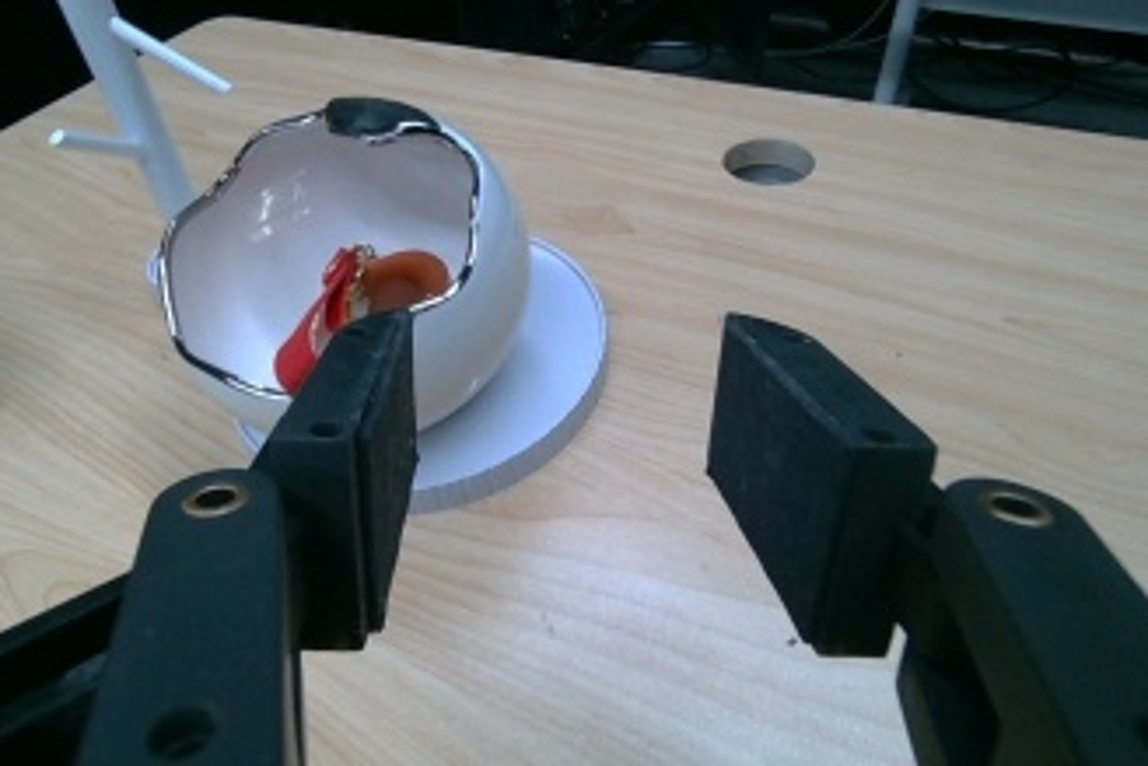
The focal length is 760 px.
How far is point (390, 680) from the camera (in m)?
0.244
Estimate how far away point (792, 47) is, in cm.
186.2
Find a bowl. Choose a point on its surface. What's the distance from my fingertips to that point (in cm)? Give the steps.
Where the fingertips would meet: at (562, 390), depth ≈ 11.2 cm
Bowl: at (358, 215), depth ≈ 33.8 cm
Forward = object depth - fingertip depth = 33.8 - 11.2 = 22.6 cm
Right of the fingertips ≈ -7.3 cm
Down from the fingertips ≈ -6.4 cm
Straight-line distance = sqrt(forward^2 + right^2 + down^2) = sqrt(22.6^2 + (-7.3)^2 + (-6.4)^2) = 24.6 cm
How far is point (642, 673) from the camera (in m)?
0.236
